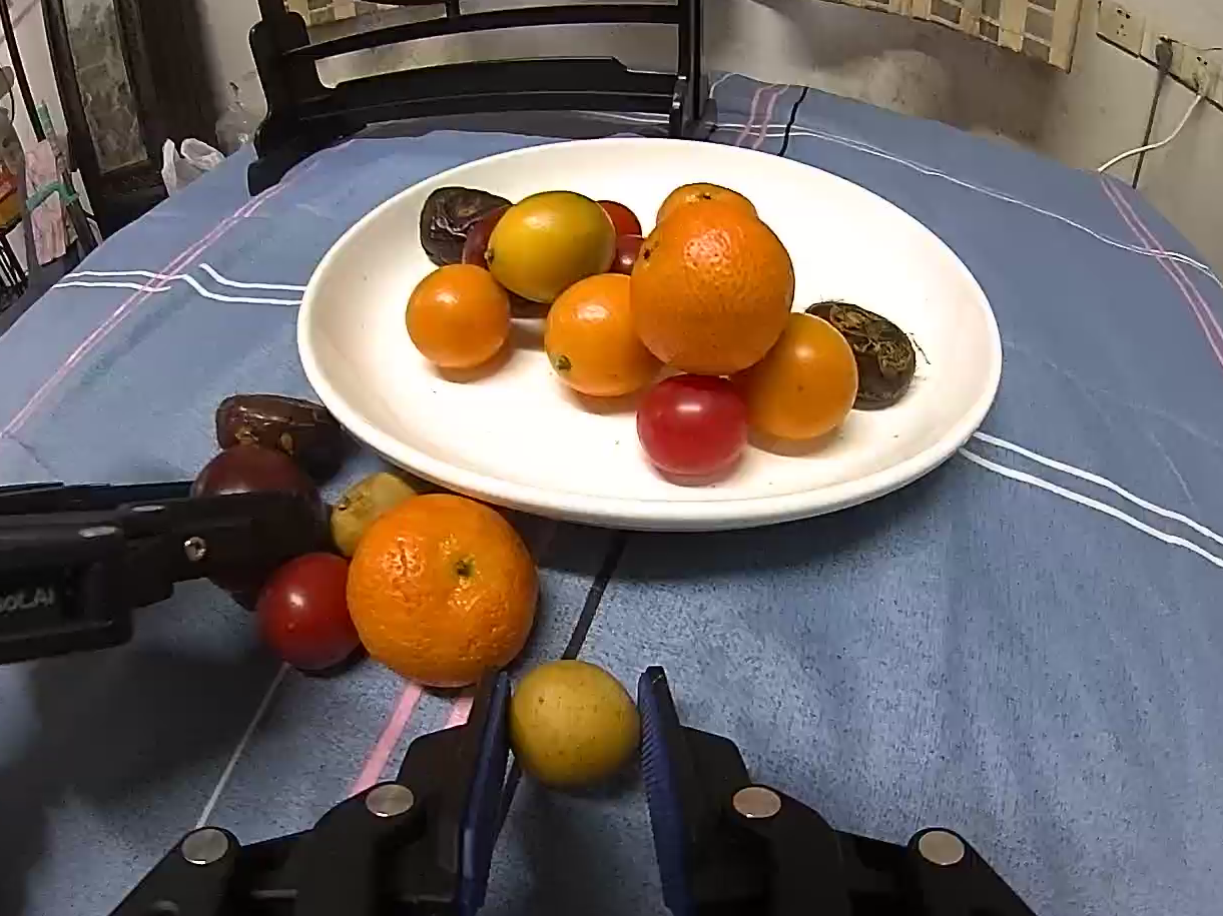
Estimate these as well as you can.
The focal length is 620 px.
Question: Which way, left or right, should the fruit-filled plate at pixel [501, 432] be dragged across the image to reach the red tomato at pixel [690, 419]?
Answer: right

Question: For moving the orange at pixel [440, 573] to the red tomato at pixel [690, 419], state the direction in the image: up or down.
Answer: up

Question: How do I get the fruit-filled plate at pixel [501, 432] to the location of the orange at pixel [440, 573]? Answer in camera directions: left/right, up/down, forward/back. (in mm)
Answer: 5 mm left, 39 mm down and 62 mm back

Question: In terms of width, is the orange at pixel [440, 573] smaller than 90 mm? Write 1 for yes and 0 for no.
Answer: 1

